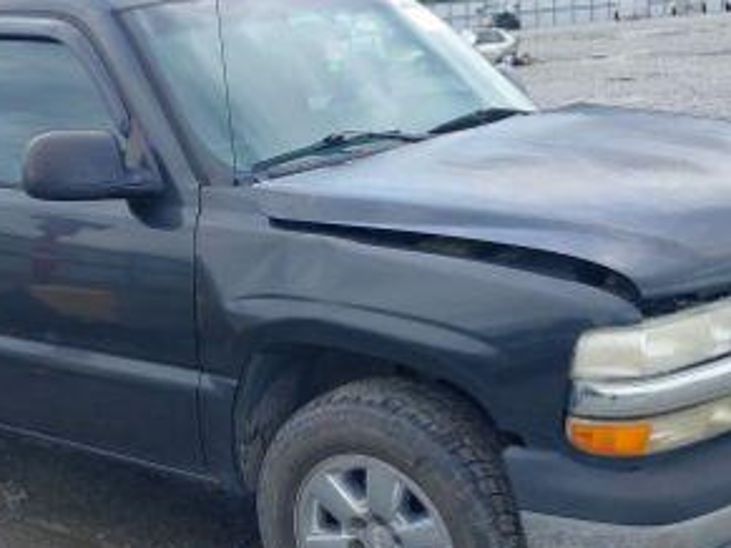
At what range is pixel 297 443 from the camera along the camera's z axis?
3689mm

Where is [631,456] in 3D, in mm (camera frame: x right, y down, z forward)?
(630, 434, 3248)

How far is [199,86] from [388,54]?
851mm

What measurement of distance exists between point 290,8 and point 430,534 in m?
2.02

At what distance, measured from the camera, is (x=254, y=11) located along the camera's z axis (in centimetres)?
458

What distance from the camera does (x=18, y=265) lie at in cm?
434

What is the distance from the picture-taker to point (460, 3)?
7749 cm

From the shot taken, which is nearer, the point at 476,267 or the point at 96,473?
the point at 476,267

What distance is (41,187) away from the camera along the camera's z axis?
3836 millimetres

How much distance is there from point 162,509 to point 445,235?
2.21 metres

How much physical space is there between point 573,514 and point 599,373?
1.13ft

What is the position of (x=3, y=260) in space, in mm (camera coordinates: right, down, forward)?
(-1190, -48, 4385)

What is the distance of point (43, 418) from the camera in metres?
4.50

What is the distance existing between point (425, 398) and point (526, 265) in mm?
456

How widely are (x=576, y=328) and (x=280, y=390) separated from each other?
1.03 meters

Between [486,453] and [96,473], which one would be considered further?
[96,473]

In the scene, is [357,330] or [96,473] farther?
[96,473]

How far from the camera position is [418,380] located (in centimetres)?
364

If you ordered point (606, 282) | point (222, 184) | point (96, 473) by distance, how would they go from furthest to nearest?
point (96, 473)
point (222, 184)
point (606, 282)

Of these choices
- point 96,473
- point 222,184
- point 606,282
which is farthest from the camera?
point 96,473

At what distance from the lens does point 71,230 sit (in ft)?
13.7

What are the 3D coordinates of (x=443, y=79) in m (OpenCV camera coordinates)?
(0.27, -0.68, 4.83)

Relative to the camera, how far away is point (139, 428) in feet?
13.8
